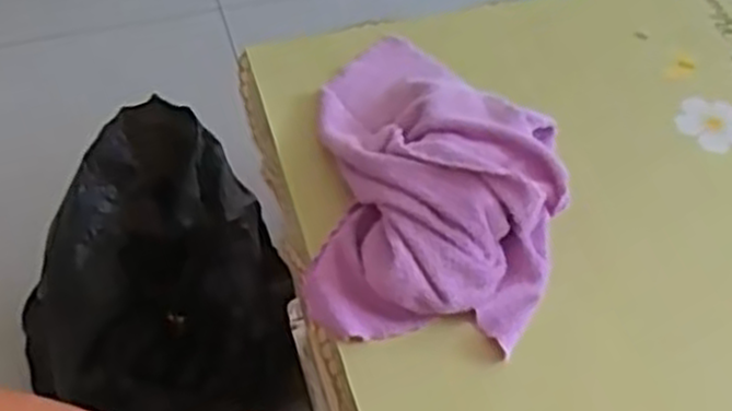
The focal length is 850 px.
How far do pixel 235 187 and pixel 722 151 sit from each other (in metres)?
0.541

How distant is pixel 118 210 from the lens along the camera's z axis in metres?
0.988

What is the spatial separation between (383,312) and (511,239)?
0.093 m

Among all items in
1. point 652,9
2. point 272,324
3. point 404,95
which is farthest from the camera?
point 272,324

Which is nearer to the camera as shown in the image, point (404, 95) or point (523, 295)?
point (523, 295)

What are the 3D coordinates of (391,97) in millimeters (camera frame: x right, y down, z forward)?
(19, -81, 638)

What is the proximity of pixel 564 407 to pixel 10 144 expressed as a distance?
4.237ft

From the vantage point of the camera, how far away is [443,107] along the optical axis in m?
0.588

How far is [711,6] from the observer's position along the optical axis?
74.1 cm

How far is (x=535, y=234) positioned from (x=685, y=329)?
0.356 feet

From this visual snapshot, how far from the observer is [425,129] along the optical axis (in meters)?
0.577

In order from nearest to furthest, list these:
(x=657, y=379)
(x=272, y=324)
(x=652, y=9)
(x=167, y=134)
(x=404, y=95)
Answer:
(x=657, y=379), (x=404, y=95), (x=652, y=9), (x=272, y=324), (x=167, y=134)

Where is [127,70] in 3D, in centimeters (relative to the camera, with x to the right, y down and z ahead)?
(-42.7, -24.2, 151.3)

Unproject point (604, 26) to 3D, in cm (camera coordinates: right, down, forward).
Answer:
(20.0, -15.0, 71.5)

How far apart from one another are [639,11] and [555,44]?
83mm

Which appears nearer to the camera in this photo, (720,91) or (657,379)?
(657,379)

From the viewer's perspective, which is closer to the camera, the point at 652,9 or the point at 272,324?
the point at 652,9

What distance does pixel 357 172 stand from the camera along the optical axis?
1.850ft

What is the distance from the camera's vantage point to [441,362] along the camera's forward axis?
19.69 inches

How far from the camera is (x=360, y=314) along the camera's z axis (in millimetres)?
507

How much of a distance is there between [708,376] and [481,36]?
0.346 metres

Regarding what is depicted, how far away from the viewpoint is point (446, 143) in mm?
543

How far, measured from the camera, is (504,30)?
0.727m
